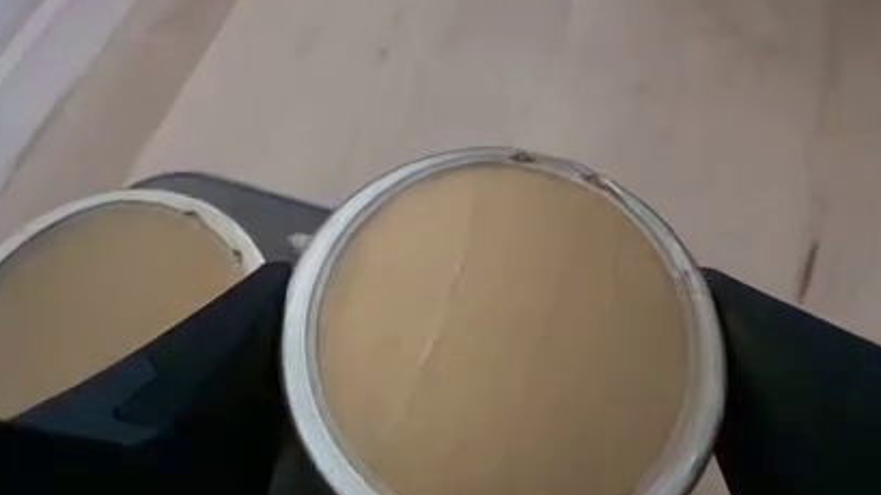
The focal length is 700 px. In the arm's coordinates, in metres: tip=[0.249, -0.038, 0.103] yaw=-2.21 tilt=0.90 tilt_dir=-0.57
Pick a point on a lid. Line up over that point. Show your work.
Lid: at (507, 351)
Going straight down, the gripper lands at: (469, 301)
Offset right in the image ≈ 0.004 m
Offset up in the image ≈ -0.014 m
Image right, in the arm's axes = (cos(yaw), sin(yaw)) = (cos(-2.21), sin(-2.21)) = (-0.597, -0.803)
Image up, in the arm's axes = (-sin(yaw), cos(yaw)) = (0.803, -0.597)
Move = offset right · image right + offset up · image up = 0.004 · (-0.597, -0.803) + (-0.014) · (0.803, -0.597) = (-0.014, 0.005) m
Target = tip + move = (0.249, -0.038) + (-0.014, 0.005) = (0.235, -0.033) m
Length of the move = √((-0.014)² + 0.005²) = 0.015 m
Already lined up (within 0.02 m)? 0.015 < 0.02, so yes
